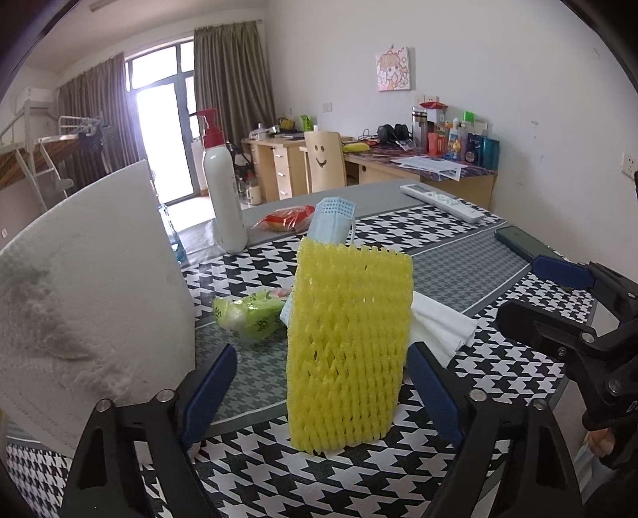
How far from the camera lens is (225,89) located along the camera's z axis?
2581 mm

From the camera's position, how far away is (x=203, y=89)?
2434 millimetres

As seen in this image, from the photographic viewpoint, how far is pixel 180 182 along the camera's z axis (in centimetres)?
319.2

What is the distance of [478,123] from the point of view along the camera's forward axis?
825 millimetres

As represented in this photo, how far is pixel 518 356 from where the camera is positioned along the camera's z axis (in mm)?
160

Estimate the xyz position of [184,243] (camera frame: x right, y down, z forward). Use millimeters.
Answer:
(-238, -59, 377)

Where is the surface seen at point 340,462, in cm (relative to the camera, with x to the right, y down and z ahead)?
(1.2, 11.4, 12.0)

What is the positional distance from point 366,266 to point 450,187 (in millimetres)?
791

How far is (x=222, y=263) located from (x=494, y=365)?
33.3 cm

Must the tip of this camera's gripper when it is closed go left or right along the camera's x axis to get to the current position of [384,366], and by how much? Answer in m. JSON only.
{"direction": "right", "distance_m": 0.034}

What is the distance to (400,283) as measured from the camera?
0.126 metres

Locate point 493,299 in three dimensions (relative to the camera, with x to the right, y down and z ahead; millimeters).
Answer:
(189, 24, 220)

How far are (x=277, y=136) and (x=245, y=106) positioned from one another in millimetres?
1238

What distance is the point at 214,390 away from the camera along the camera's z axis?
81 mm

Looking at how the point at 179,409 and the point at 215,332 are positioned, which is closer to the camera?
the point at 179,409

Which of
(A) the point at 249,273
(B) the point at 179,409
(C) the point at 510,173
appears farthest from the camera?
(C) the point at 510,173

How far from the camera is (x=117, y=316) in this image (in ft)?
0.280

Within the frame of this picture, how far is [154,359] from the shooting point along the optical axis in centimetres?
11.3

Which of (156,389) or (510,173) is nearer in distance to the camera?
(156,389)

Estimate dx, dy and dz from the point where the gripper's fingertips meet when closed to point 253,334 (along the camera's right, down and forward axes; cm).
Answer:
(-5.4, 1.0, 5.6)

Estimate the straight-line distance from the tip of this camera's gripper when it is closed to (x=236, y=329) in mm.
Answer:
81

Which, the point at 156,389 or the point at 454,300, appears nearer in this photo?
the point at 156,389

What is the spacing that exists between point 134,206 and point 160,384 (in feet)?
0.382

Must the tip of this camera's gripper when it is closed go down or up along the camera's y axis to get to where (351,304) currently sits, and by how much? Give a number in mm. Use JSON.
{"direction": "up", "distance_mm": 23}

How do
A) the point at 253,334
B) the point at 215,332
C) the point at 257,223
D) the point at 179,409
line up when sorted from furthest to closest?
1. the point at 257,223
2. the point at 215,332
3. the point at 253,334
4. the point at 179,409

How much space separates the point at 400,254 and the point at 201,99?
3.886 meters

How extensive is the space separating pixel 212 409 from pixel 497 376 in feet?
0.659
